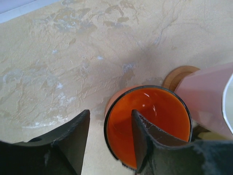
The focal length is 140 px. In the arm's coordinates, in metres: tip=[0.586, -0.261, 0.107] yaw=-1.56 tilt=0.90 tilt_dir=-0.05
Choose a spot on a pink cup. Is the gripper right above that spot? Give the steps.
Pink cup: pixel (207, 98)
Going straight down, the gripper lands at: (109, 108)
Error right in the picture ≈ 0.094 m
Error up in the picture ≈ 0.014 m
Picture right, in the arm's axes = (cos(yaw), sin(yaw)) = (cos(-1.56), sin(-1.56)) = (0.011, -1.000)
Picture up, in the arm's axes = (-sin(yaw), cos(yaw)) = (1.000, 0.011)
Move = error right · picture right + error up · picture up = 0.094 · (0.011, -1.000) + 0.014 · (1.000, 0.011) = (0.015, -0.094) m
New position = tip + move = (0.586, -0.261) + (0.015, -0.094) = (0.601, -0.355) m
Length of the move = √(0.015² + (-0.094)²) = 0.095 m
Lined up (within 0.02 m)? 0.095 ≥ 0.02, so no
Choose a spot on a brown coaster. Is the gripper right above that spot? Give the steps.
Brown coaster: pixel (179, 75)
Going straight down, the gripper lands at: (109, 108)
Error right in the picture ≈ 0.115 m
Error up in the picture ≈ 0.053 m
Picture right, in the arm's axes = (cos(yaw), sin(yaw)) = (cos(-1.56), sin(-1.56)) = (0.011, -1.000)
Picture up, in the arm's axes = (-sin(yaw), cos(yaw)) = (1.000, 0.011)
Move = error right · picture right + error up · picture up = 0.115 · (0.011, -1.000) + 0.053 · (1.000, 0.011) = (0.054, -0.114) m
New position = tip + move = (0.586, -0.261) + (0.054, -0.114) = (0.640, -0.375) m
Length of the move = √(0.054² + (-0.114)²) = 0.126 m
Lined up (within 0.02 m)? 0.126 ≥ 0.02, so no
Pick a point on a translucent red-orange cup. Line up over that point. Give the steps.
Translucent red-orange cup: pixel (157, 120)
Going straight down, the gripper lands at: (109, 108)
Error right in the picture ≈ 0.068 m
Error up in the picture ≈ -0.017 m
Picture right, in the arm's axes = (cos(yaw), sin(yaw)) = (cos(-1.56), sin(-1.56)) = (0.011, -1.000)
Picture up, in the arm's axes = (-sin(yaw), cos(yaw)) = (1.000, 0.011)
Move = error right · picture right + error up · picture up = 0.068 · (0.011, -1.000) + (-0.017) · (1.000, 0.011) = (-0.016, -0.068) m
New position = tip + move = (0.586, -0.261) + (-0.016, -0.068) = (0.570, -0.329) m
Length of the move = √((-0.016)² + (-0.068)²) = 0.070 m
Lined up to begin with (within 0.02 m)? 0.070 ≥ 0.02, so no
